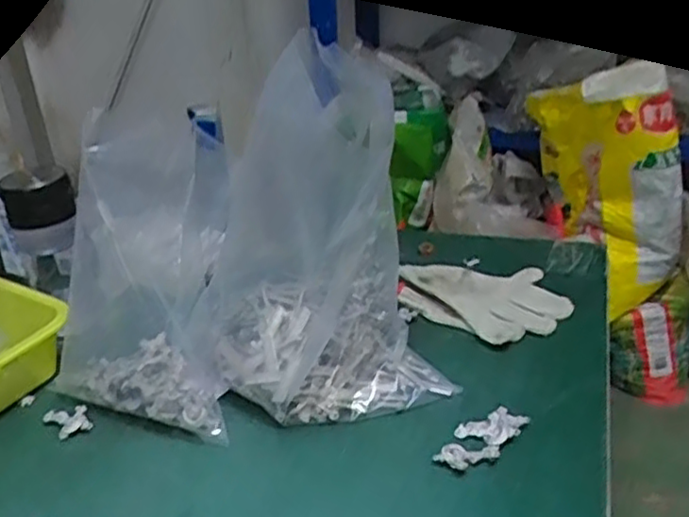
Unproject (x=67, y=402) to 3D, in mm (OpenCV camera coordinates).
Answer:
(-266, 138, 674)

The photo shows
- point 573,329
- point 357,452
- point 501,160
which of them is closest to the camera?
point 357,452

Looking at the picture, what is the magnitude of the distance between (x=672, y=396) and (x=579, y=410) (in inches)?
51.72

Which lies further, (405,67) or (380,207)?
(405,67)

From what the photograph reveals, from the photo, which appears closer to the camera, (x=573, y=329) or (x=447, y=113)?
(x=573, y=329)

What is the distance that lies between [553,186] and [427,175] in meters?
0.402

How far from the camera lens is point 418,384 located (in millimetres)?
657

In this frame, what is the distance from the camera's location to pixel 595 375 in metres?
0.686

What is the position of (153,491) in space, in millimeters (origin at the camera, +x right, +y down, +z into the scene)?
(-153, 186, 559)

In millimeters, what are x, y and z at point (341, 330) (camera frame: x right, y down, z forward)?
(-3, 67, 651)

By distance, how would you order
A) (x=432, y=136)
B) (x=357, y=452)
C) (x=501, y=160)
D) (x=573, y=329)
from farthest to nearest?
1. (x=501, y=160)
2. (x=432, y=136)
3. (x=573, y=329)
4. (x=357, y=452)

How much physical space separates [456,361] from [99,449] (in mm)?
341

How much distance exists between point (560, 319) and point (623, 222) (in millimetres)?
1170

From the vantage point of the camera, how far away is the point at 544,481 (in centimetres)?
55.9

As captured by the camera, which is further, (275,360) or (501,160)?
(501,160)

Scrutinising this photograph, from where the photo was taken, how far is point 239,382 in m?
0.647

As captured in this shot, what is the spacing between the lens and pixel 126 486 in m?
0.570

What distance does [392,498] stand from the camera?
537mm

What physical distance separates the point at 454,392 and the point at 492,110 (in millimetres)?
1894

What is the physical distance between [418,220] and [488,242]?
109.9 cm

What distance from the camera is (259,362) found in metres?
0.649

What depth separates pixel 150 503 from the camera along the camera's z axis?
0.547 meters

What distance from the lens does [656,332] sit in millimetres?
1816
